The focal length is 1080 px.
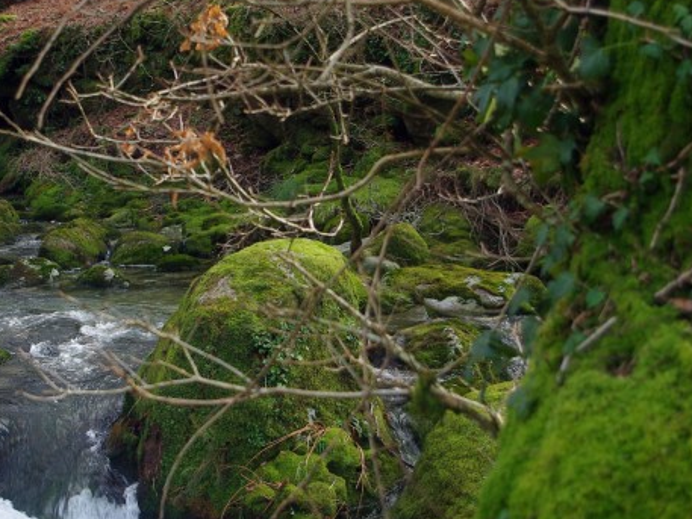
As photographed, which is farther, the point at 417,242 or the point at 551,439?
the point at 417,242

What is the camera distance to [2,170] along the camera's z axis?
1900 cm

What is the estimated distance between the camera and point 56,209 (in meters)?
17.2

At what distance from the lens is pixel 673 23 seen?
2.32 metres

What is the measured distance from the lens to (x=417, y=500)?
6966mm

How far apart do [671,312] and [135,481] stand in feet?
22.2

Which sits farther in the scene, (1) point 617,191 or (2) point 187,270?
(2) point 187,270

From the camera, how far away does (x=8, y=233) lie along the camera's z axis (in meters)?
15.7

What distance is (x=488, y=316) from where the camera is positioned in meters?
3.26

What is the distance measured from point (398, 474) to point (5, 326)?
557cm

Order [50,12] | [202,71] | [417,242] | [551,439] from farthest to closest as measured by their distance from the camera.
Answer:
[50,12], [417,242], [202,71], [551,439]

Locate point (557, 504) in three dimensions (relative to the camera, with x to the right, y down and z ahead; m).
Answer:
(0.38, 0.44, 2.03)

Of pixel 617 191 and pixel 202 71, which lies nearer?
pixel 617 191

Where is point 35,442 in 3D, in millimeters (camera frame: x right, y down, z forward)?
(-2545, 1508, 8664)

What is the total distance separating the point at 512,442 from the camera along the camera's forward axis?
2.31m

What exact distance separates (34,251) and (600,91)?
44.6 feet

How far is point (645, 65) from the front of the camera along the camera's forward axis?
2384 millimetres

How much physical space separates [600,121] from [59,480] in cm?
685

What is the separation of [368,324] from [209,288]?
18.8ft

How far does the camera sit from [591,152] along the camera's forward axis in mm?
2458

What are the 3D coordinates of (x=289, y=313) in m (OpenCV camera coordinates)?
(-0.15, 0.15, 2.91)

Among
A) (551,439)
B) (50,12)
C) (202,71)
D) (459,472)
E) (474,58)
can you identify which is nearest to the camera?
(551,439)

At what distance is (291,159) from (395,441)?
29.5 ft
